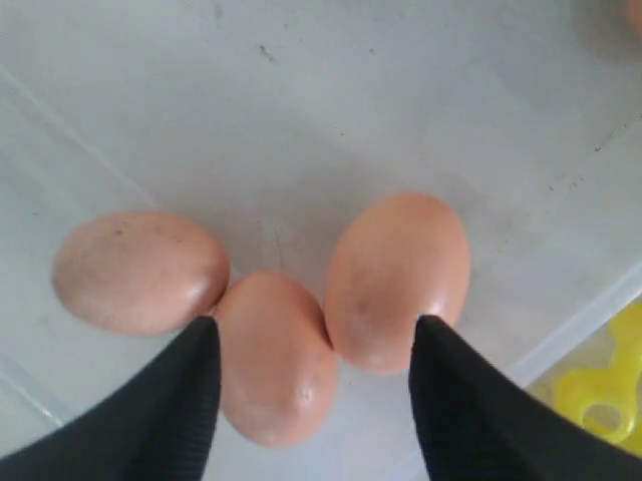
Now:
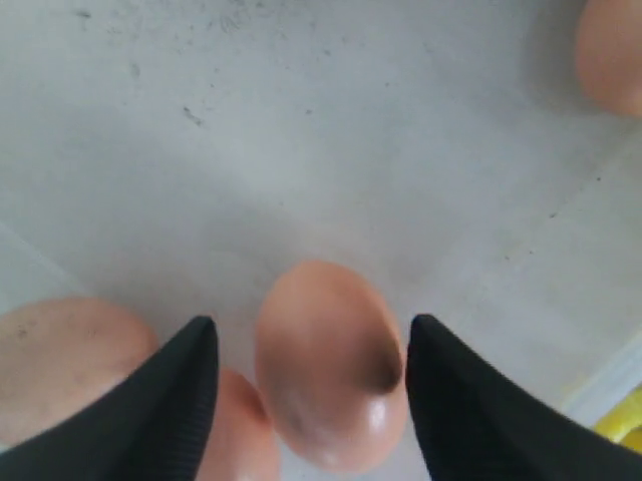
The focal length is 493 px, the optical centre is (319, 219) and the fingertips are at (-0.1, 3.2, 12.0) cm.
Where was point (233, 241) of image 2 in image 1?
[303, 171]
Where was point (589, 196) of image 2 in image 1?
[633, 132]
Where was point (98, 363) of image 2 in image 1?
[180, 266]
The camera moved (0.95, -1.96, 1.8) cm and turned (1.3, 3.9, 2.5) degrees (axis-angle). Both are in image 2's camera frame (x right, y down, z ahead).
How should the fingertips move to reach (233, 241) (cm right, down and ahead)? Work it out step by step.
In image 1: (303, 171)
Lens distortion: small
With the camera's turn undone = (303, 171) rotated by (-1.3, -3.9, -2.5) degrees = (268, 184)
Disparity in y = 184 − 241 = -57 px
Pixels from centre = 184 − 219 = -35 px
Depth = (focal length × move down − pixels from centre × move ahead) / disparity = (493 × (-1.96) − (-35) × 1.8) / (-57) = (-966.28 − (-63)) / (-57) = -903.28 / (-57) = 15.8 cm
Right of the camera = (x − centre x) × depth / focal length = (233 − 319) × 15.8 / 493 = -2.8 cm
Down from the camera = (y − centre y) × depth / focal length = (241 − 219) × 15.8 / 493 = 0.7 cm
Offset = (right, down, depth) − fingertips = (-2.8, 0.7, 15.8) − (-0.1, 3.2, 12.0) = (-2.7, -2.5, 3.8) cm
If I closed now, would that point be between the fingertips? no
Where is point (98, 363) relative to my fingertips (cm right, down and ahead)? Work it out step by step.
In image 1: (180, 266)
Lens distortion: small
With the camera's turn undone = (180, 266) rotated by (-1.3, -3.9, -2.5) degrees = (145, 285)
Disparity in y = 285 − 363 = -78 px
Pixels from centre = 285 − 219 = 66 px
Depth = (focal length × move down − pixels from centre × move ahead) / disparity = (493 × (-1.96) − 66 × 1.8) / (-78) = (-966.28 − 118.8) / (-78) = -1085.08 / (-78) = 13.9 cm
Right of the camera = (x − centre x) × depth / focal length = (98 − 319) × 13.9 / 493 = -6.2 cm
Down from the camera = (y − centre y) × depth / focal length = (363 − 219) × 13.9 / 493 = 4.1 cm
Offset = (right, down, depth) − fingertips = (-6.2, 4.1, 13.9) − (-0.1, 3.2, 12.0) = (-6.1, 0.9, 1.9) cm
If I closed now, would that point be between the fingertips? no
